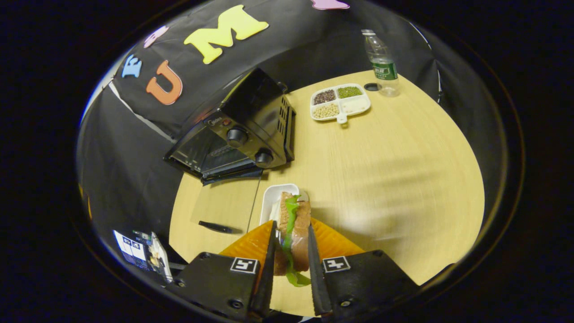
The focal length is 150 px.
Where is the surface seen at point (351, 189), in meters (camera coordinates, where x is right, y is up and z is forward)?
(0.100, -0.046, 0.212)

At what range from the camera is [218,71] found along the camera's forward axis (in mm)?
442

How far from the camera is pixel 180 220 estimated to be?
19.61 inches

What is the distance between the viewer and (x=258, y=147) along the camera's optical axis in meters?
0.24

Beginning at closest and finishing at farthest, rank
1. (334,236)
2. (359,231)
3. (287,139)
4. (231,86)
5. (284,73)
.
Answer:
1. (334,236)
2. (359,231)
3. (231,86)
4. (287,139)
5. (284,73)

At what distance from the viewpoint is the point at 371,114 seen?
0.26m

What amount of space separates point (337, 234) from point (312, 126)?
0.28 metres

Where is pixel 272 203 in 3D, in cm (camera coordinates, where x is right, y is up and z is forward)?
(-3.1, -8.7, 26.7)

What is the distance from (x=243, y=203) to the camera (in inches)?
12.60

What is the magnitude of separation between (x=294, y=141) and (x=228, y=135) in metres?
0.17

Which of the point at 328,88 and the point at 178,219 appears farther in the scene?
the point at 178,219

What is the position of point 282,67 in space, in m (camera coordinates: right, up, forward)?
(-0.026, 0.436, 0.454)

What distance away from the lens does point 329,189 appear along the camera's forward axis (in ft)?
0.76

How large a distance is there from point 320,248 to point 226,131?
210 mm

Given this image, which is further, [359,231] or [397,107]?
[397,107]

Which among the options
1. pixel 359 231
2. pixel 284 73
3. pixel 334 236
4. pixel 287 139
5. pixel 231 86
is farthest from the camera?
pixel 284 73

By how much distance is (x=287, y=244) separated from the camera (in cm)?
10.9

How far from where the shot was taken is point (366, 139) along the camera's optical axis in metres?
0.24

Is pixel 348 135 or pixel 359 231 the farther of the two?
pixel 348 135

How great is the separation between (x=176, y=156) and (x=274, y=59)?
529 mm

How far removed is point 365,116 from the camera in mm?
267

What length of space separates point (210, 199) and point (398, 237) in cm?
49.9

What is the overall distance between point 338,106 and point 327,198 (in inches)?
9.32
